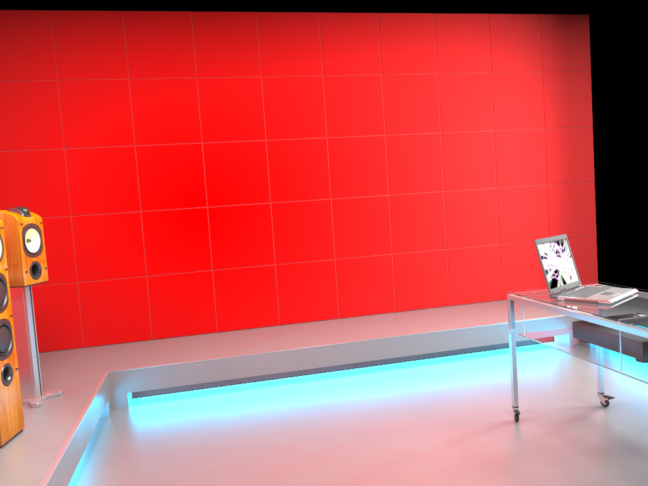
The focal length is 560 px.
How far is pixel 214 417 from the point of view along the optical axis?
131 inches

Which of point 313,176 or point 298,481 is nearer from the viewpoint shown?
point 298,481

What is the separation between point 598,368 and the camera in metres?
3.08

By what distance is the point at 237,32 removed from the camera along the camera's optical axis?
4381 mm

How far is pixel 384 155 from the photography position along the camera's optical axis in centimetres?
469

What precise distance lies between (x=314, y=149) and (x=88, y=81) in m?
1.77

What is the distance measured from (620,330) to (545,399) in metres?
1.24

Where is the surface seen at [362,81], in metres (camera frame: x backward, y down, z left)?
(-4.62, -1.33, -0.32)

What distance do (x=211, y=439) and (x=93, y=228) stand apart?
2027mm

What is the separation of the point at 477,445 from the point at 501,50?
138 inches

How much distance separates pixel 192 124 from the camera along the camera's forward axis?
4.34 metres

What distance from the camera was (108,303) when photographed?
4275 millimetres

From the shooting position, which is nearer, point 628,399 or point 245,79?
point 628,399

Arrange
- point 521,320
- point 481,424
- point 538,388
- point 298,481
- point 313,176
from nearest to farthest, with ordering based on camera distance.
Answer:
point 298,481 → point 481,424 → point 538,388 → point 521,320 → point 313,176

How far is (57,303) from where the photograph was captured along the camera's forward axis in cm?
420

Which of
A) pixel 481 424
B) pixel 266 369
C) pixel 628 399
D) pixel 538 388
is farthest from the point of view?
pixel 266 369

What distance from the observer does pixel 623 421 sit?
2881 mm

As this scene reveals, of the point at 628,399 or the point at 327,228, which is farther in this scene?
the point at 327,228

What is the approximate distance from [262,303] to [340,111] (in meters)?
1.69

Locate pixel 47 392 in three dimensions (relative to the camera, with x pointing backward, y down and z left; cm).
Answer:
(-313, 83, 154)

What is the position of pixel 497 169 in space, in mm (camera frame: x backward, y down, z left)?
(-4930, -642, -1520)

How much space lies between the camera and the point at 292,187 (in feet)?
14.9

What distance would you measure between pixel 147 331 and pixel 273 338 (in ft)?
3.36
